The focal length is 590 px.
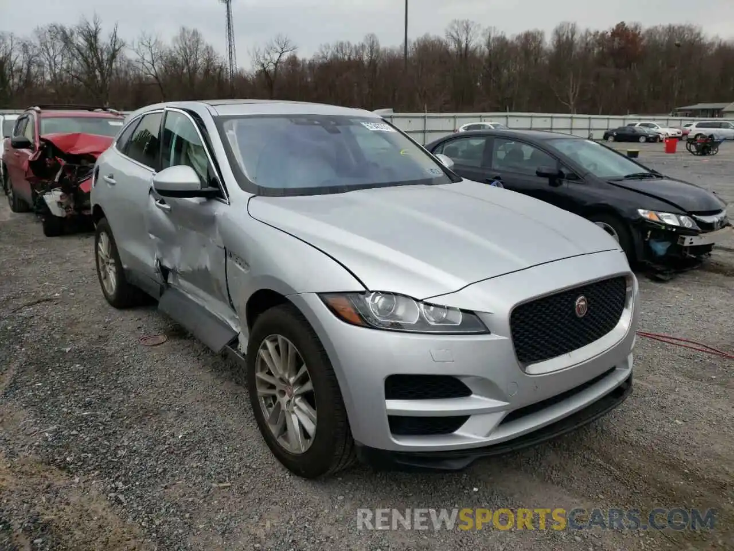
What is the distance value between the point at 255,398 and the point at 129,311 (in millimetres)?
2740

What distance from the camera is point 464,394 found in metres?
2.30

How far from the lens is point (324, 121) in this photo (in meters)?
3.98

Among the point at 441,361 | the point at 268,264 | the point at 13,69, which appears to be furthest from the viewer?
the point at 13,69

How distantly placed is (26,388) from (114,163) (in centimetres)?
198

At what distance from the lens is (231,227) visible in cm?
308

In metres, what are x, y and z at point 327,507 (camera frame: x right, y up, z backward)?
(-0.17, -1.02, -2.60)

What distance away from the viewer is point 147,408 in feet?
11.5

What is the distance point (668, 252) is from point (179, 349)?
4.82 metres

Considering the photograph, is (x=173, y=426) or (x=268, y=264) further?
(x=173, y=426)

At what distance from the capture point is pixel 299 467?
2.70 meters

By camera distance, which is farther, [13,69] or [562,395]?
[13,69]

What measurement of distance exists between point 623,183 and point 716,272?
1.45m

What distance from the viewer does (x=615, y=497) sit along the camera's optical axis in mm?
2656

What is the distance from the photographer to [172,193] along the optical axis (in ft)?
10.7

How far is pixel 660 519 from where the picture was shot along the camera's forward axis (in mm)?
2520

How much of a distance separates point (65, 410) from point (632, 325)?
3.17 m

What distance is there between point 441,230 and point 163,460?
1799 mm

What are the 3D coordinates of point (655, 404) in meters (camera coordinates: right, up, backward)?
(1.72, -0.77, -3.53)

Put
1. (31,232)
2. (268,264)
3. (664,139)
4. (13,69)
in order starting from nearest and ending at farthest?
1. (268,264)
2. (31,232)
3. (664,139)
4. (13,69)

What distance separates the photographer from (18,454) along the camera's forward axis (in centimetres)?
302

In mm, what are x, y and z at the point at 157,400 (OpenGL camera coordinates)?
(-1287, -766, -3617)

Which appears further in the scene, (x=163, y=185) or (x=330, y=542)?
(x=163, y=185)
